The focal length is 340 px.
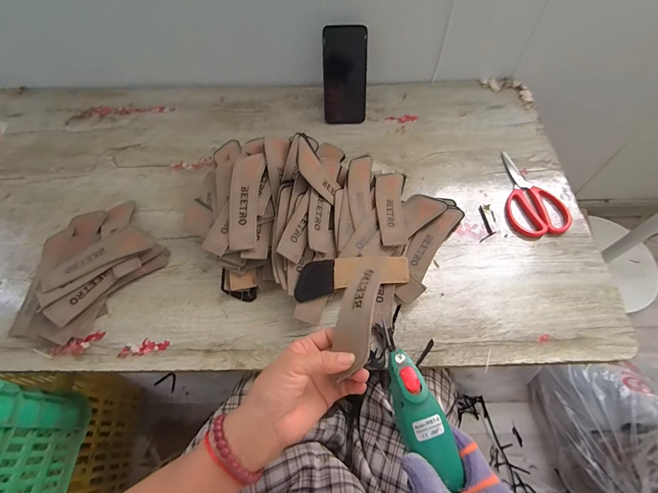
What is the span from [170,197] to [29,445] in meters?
0.408

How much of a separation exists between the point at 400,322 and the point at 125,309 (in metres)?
0.411

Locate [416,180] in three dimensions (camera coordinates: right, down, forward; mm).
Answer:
(161, -121, 618)

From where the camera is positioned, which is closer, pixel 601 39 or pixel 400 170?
pixel 400 170

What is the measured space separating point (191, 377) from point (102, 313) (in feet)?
1.857

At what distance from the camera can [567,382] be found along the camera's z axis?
2.625 feet

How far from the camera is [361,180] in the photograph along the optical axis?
22.55 inches

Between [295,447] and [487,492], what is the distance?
0.821 ft

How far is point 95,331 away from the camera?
0.496 metres

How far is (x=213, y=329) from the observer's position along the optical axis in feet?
1.616

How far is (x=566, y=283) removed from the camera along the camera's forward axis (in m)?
0.516

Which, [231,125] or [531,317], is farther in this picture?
[231,125]

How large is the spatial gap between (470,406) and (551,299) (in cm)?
55.8

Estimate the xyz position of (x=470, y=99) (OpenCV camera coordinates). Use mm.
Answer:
(309, -322, 733)

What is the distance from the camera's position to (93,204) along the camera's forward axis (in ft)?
2.012

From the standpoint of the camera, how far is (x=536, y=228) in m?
0.559

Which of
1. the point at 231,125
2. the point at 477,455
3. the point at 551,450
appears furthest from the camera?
the point at 551,450

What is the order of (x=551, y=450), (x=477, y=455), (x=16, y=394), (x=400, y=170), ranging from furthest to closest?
(x=551, y=450)
(x=400, y=170)
(x=16, y=394)
(x=477, y=455)

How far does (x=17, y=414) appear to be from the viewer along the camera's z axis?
1.438 feet

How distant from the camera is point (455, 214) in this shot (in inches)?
22.13

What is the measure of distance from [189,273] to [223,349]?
0.457ft

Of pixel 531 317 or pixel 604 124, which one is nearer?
pixel 531 317

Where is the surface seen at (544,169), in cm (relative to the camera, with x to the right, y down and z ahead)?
(40.5, -14.5, 63.1)
